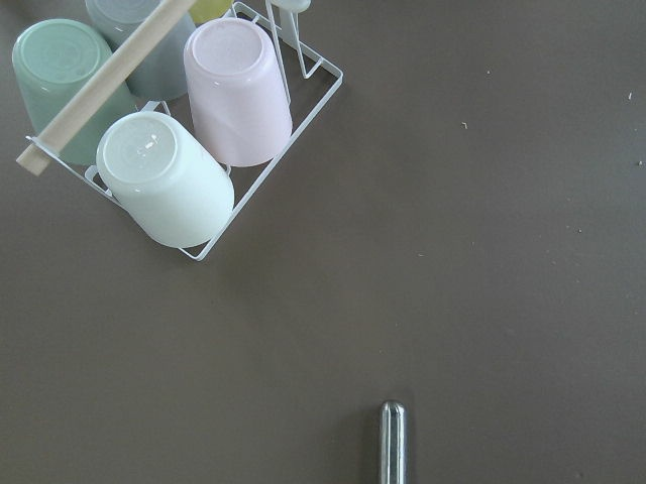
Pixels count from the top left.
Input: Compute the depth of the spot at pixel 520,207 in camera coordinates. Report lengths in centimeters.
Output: The spot at pixel 520,207 sits about 45.0 centimeters away.
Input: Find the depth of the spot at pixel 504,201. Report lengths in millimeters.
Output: Somewhere near 450 millimeters.
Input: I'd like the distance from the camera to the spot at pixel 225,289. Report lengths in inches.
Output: It's 16.8 inches away.
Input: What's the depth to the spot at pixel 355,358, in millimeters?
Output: Close to 420 millimeters.
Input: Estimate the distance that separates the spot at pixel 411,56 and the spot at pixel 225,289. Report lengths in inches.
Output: approx 11.6 inches
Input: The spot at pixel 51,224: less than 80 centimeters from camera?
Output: yes
